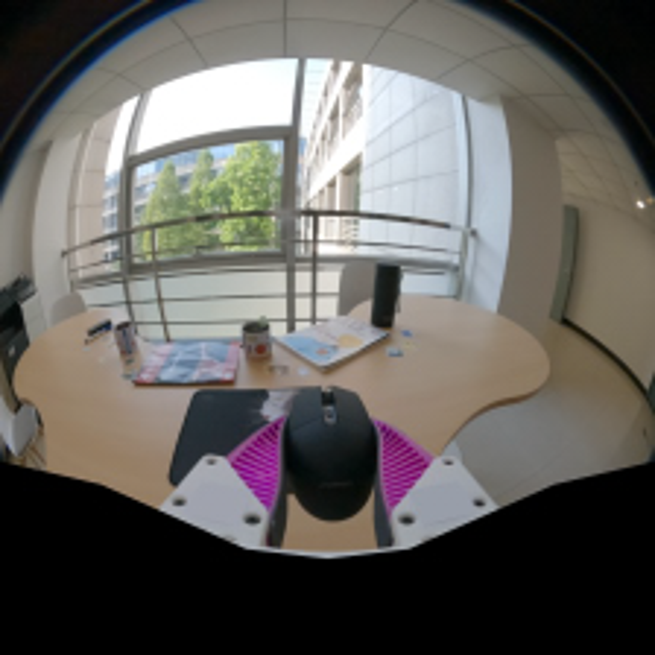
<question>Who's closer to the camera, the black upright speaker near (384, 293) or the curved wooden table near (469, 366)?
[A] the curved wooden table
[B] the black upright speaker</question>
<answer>A</answer>
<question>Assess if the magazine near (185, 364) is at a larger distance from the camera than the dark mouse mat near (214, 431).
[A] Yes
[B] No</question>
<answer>A</answer>
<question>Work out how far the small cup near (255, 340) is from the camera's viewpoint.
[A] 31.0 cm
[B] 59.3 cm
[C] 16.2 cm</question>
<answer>B</answer>
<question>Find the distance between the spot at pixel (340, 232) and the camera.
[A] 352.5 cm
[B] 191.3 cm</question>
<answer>B</answer>
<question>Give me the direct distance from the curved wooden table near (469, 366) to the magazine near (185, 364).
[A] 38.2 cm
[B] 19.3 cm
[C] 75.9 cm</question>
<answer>C</answer>
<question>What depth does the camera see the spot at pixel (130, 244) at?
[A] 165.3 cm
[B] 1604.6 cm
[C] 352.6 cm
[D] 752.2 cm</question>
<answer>A</answer>
